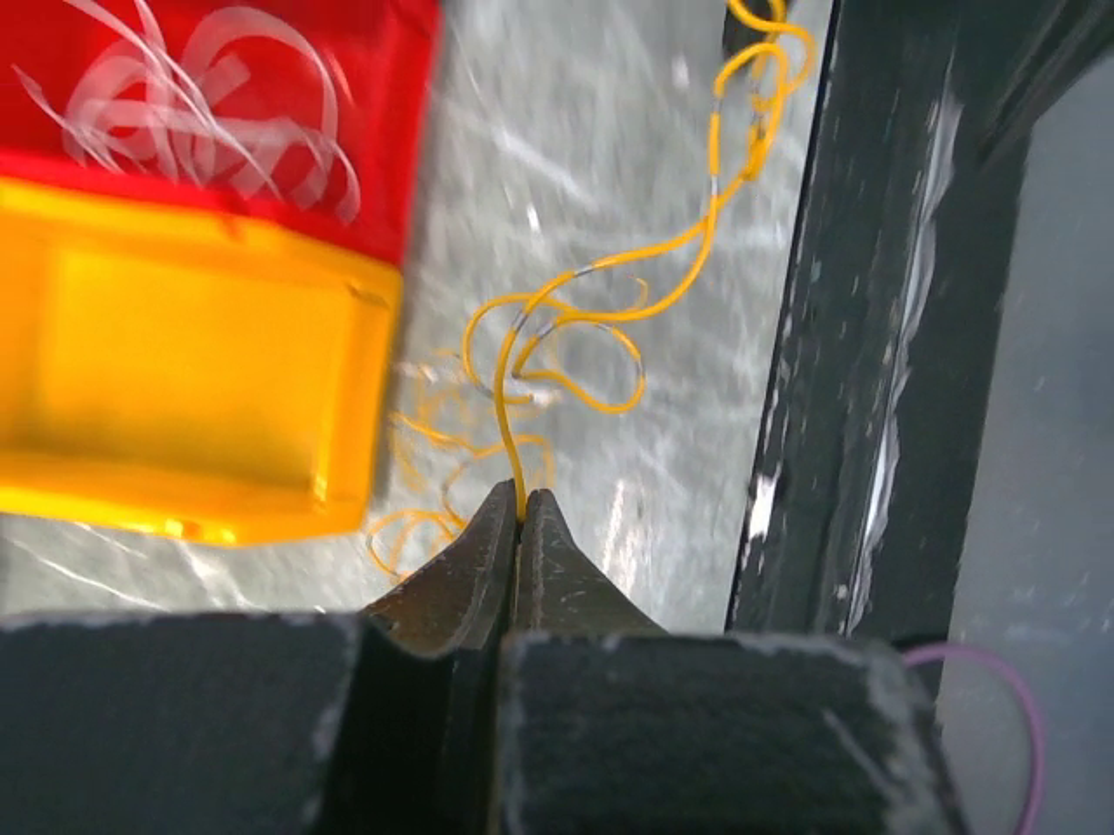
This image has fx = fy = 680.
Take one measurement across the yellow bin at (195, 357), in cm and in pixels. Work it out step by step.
Physical span ≈ 12.1 cm
Opposite edges: (153, 532), (205, 213)
Span in pixels = √((205 - 153)² + (532 - 213)²) = 323 px
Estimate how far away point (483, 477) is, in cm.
34.1
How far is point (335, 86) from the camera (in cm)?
32.6
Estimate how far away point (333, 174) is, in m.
0.33
